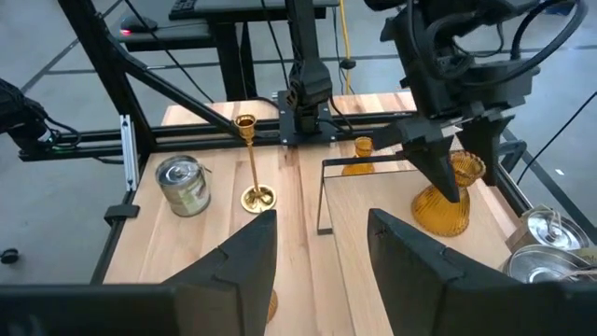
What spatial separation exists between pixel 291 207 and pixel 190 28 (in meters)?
0.79

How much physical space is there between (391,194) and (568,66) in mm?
3236

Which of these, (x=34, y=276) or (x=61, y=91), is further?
(x=61, y=91)

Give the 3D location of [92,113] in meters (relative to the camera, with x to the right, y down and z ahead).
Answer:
(-1.560, -0.431, 2.302)

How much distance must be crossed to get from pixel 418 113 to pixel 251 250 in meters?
0.30

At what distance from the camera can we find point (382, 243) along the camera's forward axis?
90mm

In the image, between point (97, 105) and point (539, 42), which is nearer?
point (97, 105)

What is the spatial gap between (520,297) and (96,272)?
597 mm

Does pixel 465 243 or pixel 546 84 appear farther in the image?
pixel 546 84

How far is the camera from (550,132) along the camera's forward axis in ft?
6.59

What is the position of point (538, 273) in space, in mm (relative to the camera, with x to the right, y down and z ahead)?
(196, 84, 242)

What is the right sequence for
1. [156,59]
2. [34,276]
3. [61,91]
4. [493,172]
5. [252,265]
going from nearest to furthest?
1. [252,265]
2. [493,172]
3. [34,276]
4. [156,59]
5. [61,91]

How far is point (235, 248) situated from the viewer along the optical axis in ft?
0.24

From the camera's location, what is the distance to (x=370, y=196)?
0.40 m

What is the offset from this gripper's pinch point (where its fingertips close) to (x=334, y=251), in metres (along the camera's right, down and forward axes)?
(0.055, 0.120, 0.402)

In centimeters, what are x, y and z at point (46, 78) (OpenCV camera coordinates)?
(-226.5, -82.2, 271.3)

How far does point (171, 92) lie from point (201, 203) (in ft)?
0.74

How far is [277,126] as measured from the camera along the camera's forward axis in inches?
28.43

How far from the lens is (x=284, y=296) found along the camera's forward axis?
1.512 feet

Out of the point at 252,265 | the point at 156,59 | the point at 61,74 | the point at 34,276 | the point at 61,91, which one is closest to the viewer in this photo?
the point at 252,265

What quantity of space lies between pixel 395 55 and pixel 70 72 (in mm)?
3026

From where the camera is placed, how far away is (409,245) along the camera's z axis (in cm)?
7.5

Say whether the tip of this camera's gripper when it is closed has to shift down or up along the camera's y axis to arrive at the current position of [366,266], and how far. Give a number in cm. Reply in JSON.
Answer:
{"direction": "down", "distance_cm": 9.0}

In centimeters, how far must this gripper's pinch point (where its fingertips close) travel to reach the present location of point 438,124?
23.0

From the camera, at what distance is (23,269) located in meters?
1.39

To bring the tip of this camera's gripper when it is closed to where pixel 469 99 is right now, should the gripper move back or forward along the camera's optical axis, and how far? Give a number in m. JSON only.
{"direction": "forward", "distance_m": 0.187}

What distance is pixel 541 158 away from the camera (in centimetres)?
184.0
